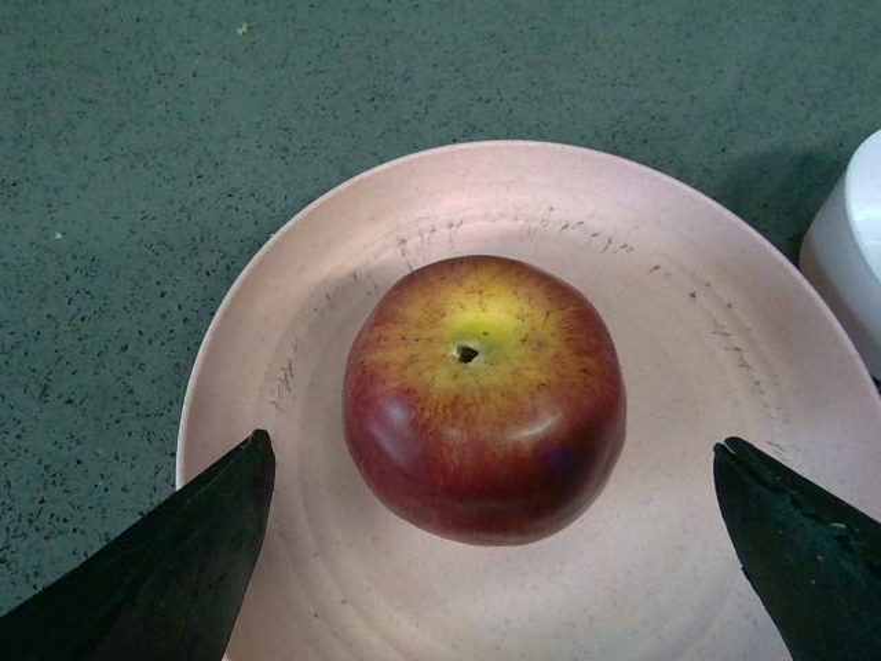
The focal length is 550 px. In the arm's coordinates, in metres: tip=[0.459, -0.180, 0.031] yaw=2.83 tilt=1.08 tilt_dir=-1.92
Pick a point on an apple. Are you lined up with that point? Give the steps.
Apple: at (485, 402)
Spot straight below the gripper: (472, 486)
Offset right in the picture ≈ 0.002 m
Offset up in the picture ≈ 0.015 m
Picture right, in the arm's axes = (cos(yaw), sin(yaw)) = (cos(2.83), sin(2.83)) = (-0.952, 0.307)
Picture up, in the arm's axes = (-sin(yaw), cos(yaw)) = (-0.307, -0.952)
Move = offset right × picture right + offset up × picture up = 0.002 × (-0.952, 0.307) + 0.015 × (-0.307, -0.952) = (-0.007, -0.014) m
New position = tip + move = (0.459, -0.180) + (-0.007, -0.014) = (0.452, -0.194) m
Length of the move = √((-0.007)² + (-0.014)²) = 0.016 m
Lined up (within 0.02 m)? 0.016 < 0.02, so yes
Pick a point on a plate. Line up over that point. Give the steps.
Plate: at (730, 343)
Spot straight below the gripper: (472, 486)
Offset right in the picture ≈ 0.106 m
Offset up in the picture ≈ 0.072 m
Picture right, in the arm's axes = (cos(yaw), sin(yaw)) = (cos(2.83), sin(2.83)) = (-0.952, 0.307)
Picture up, in the arm's axes = (-sin(yaw), cos(yaw)) = (-0.307, -0.952)
Move = offset right × picture right + offset up × picture up = 0.106 × (-0.952, 0.307) + 0.072 × (-0.307, -0.952) = (-0.123, -0.036) m
New position = tip + move = (0.459, -0.180) + (-0.123, -0.036) = (0.336, -0.216) m
Length of the move = √((-0.123)² + (-0.036)²) = 0.128 m
Lined up before the move (within 0.02 m)? 0.128 ≥ 0.02, so no
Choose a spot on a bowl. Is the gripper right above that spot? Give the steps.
Bowl: at (840, 260)
Spot straight below the gripper: (472, 486)
Offset right in the picture ≈ 0.140 m
Offset up in the picture ≈ 0.093 m
Picture right, in the arm's axes = (cos(yaw), sin(yaw)) = (cos(2.83), sin(2.83)) = (-0.952, 0.307)
Picture up, in the arm's axes = (-sin(yaw), cos(yaw)) = (-0.307, -0.952)
Move = offset right × picture right + offset up × picture up = 0.140 × (-0.952, 0.307) + 0.093 × (-0.307, -0.952) = (-0.162, -0.046) m
New position = tip + move = (0.459, -0.180) + (-0.162, -0.046) = (0.297, -0.226) m
Length of the move = √((-0.162)² + (-0.046)²) = 0.168 m
Lined up (within 0.02 m)? 0.168 ≥ 0.02, so no
